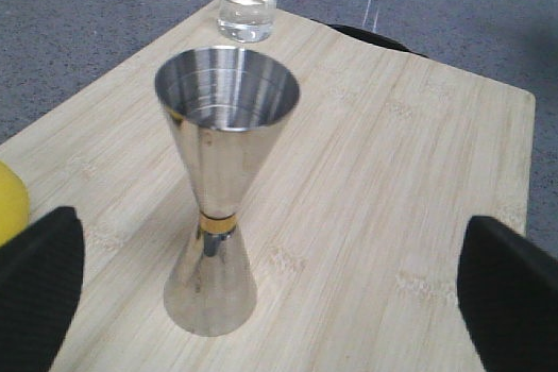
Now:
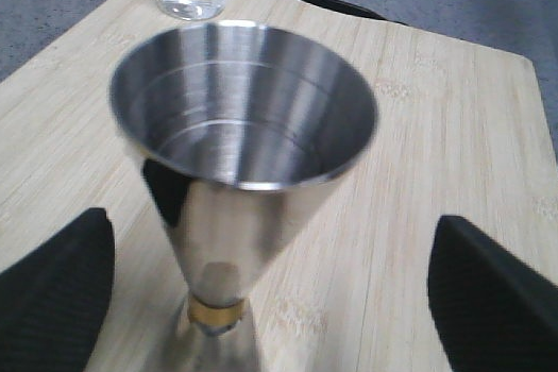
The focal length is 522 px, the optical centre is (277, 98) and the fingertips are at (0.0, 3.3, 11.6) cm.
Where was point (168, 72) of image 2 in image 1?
[190, 73]
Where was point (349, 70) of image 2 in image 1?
[292, 76]
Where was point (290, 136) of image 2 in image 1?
[256, 112]
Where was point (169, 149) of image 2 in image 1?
[189, 117]
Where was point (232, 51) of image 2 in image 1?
[224, 63]
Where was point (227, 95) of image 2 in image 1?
[222, 89]
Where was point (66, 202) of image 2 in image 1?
[134, 164]
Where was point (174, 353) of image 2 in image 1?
[189, 254]
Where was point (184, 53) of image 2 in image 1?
[197, 63]
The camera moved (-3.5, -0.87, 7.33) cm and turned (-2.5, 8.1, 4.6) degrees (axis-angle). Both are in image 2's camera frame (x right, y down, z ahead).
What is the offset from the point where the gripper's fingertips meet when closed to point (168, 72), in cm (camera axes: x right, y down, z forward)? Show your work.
Match in image 1: (190, 73)
Lens distortion: small
With the camera's turn undone = (190, 73) rotated by (2.5, -8.1, -4.6) degrees = (109, 59)
Disparity in x = 109 - 168 = -59 px
Pixels from centre = 109 - 277 = -168 px
Depth = (focal length * move right - pixels from centre * move ahead) / disparity = (522 * (-3.5) - (-168) * 7.33) / (-59) = (-1827 - (-1231.44)) / (-59) = -595.56 / (-59) = 10.1 cm
Right of the camera = (x - centre x) * depth / focal length = (168 - 277) * 10.1 / 522 = -2.1 cm
Down from the camera = (y - centre y) * depth / focal length = (72 - 98) * 10.1 / 522 = -0.5 cm
From the fingertips = (right, down, depth) - fingertips = (-2.1, -0.5, 10.1) - (0.0, 3.3, 11.6) = (-2.1, -3.8, -1.5) cm
Between the fingers? no
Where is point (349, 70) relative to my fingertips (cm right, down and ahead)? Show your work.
Match in image 1: (292, 76)
Lens distortion: small
With the camera's turn undone = (292, 76) rotated by (2.5, -8.1, -4.6) degrees = (215, 55)
Disparity in x = 215 - 349 = -134 px
Pixels from centre = 215 - 277 = -62 px
Depth = (focal length * move right - pixels from centre * move ahead) / disparity = (522 * (-3.5) - (-62) * 7.33) / (-134) = (-1827 - (-454.46)) / (-134) = -1372.54 / (-134) = 10.2 cm
Right of the camera = (x - centre x) * depth / focal length = (349 - 277) * 10.2 / 522 = 1.4 cm
Down from the camera = (y - centre y) * depth / focal length = (70 - 98) * 10.2 / 522 = -0.5 cm
From the fingertips = (right, down, depth) - fingertips = (1.4, -0.5, 10.2) - (0.0, 3.3, 11.6) = (1.4, -3.8, -1.4) cm
Between the fingers? no
